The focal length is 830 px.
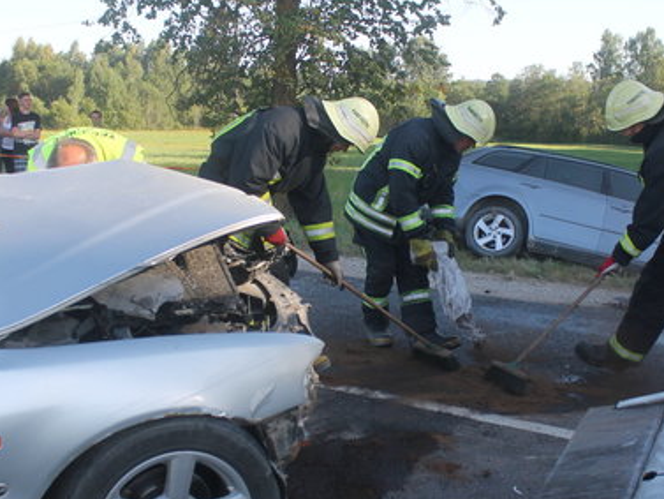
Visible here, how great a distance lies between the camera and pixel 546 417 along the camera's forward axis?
15.3 ft

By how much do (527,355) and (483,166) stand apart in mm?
5097

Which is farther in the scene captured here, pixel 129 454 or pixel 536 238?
pixel 536 238

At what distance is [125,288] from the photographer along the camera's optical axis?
3084 mm

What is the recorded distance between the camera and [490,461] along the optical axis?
401 centimetres

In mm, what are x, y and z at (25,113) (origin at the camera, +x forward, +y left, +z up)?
(13946, 5100, 2253)

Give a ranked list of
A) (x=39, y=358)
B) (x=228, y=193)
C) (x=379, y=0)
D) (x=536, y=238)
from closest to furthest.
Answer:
(x=39, y=358)
(x=228, y=193)
(x=536, y=238)
(x=379, y=0)

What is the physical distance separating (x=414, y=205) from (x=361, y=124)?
686 millimetres

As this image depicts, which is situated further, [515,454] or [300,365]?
[515,454]

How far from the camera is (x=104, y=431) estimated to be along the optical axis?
2332 mm

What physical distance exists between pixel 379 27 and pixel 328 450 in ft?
38.2

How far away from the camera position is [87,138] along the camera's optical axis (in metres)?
4.99

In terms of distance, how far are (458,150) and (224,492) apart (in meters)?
3.53

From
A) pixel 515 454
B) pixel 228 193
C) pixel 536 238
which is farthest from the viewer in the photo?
pixel 536 238

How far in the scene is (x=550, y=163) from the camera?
1040 centimetres

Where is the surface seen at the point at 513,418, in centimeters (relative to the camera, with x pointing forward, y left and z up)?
(461, -101, -94)

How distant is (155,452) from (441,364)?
10.9ft

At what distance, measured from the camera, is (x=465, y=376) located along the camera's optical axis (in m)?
5.35

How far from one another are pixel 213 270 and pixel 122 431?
126 centimetres

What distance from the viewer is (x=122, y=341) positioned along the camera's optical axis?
8.44 feet

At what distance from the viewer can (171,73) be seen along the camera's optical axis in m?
17.0

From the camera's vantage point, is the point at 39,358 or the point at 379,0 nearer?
the point at 39,358

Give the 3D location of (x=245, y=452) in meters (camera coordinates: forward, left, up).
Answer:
(2.58, 0.27, -0.63)
